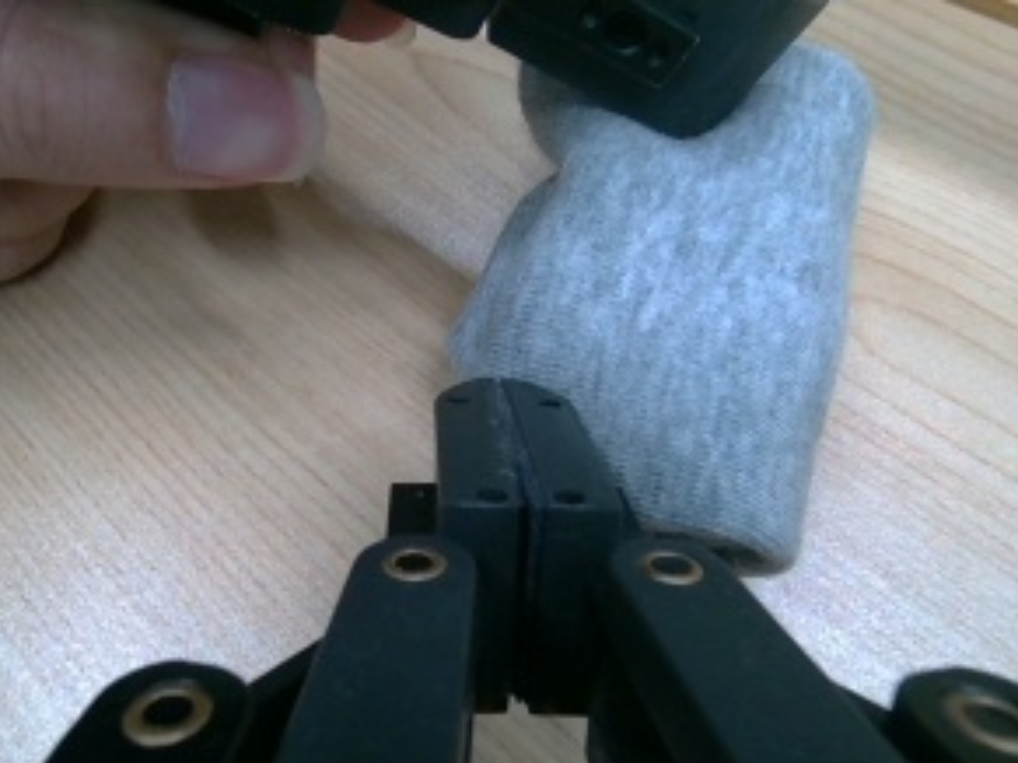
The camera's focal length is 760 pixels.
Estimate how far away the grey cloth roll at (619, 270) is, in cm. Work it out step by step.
Real span ≈ 4.6 cm
Opposite edges: (496, 242), (844, 321)
Span in the image = sqrt((844 - 496)^2 + (321 - 242)^2) = 357 px
Depth = focal length * real span / span in the image = 760 * 4.6 / 357 = 9.8 cm
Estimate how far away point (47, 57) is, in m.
0.082
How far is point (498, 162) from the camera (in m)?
0.143
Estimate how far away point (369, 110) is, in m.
0.152
